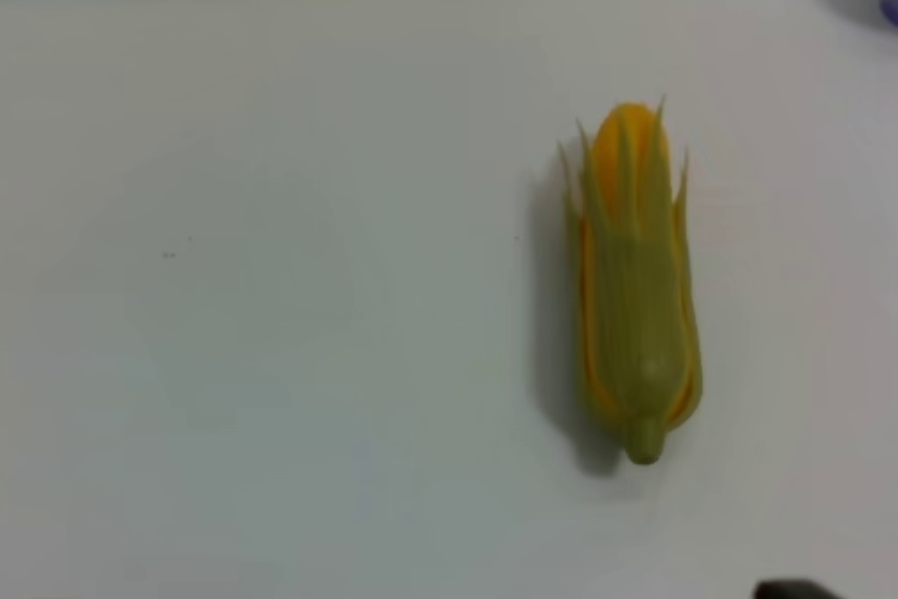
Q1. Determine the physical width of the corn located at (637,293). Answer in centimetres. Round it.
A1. 5cm

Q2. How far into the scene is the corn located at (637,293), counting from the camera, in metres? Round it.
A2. 0.43m

